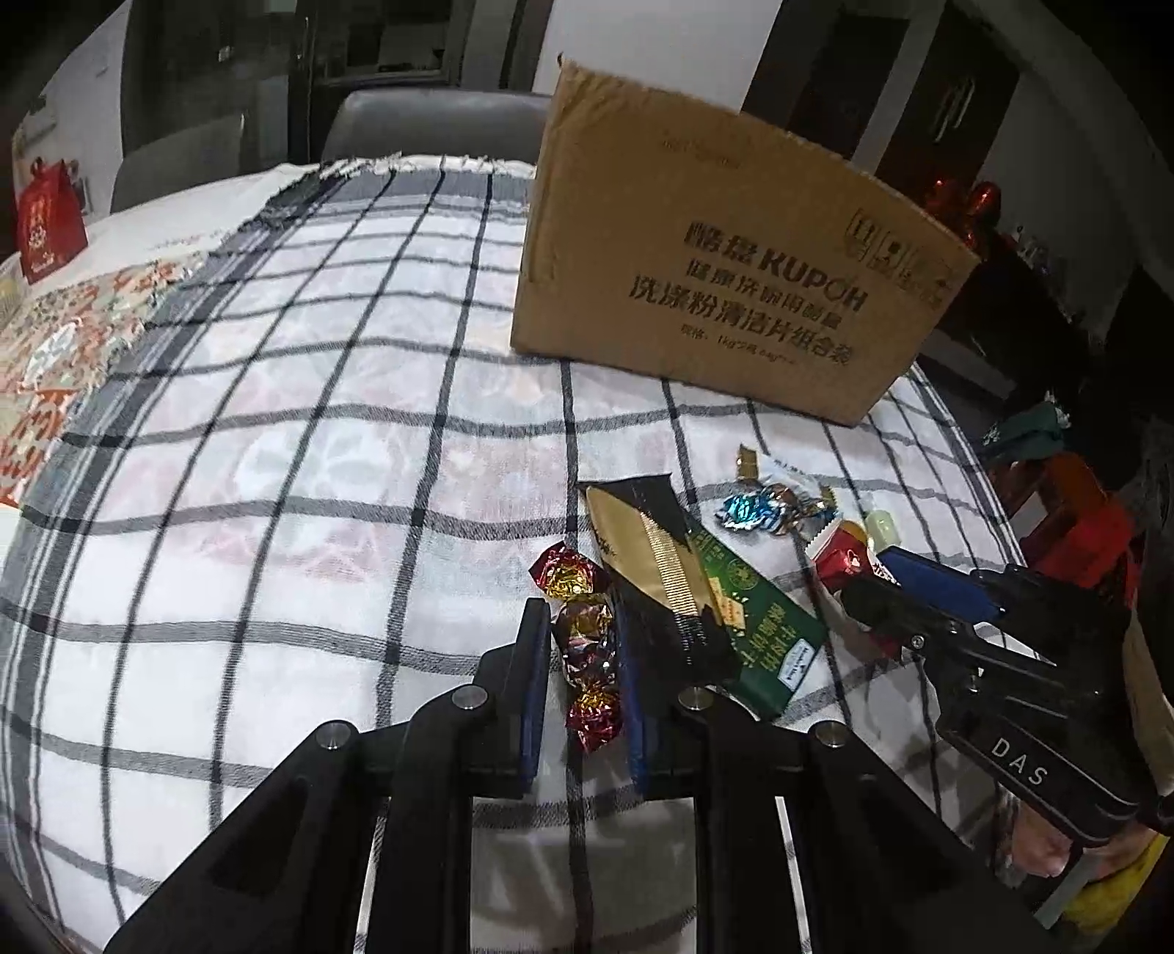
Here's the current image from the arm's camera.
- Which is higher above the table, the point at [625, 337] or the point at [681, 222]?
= point at [681, 222]
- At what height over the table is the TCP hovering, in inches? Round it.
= 1
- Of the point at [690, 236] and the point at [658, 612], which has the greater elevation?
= point at [690, 236]
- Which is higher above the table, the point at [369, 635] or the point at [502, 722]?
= point at [502, 722]
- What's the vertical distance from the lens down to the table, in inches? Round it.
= 6
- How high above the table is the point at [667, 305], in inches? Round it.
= 2
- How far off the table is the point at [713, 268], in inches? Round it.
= 3
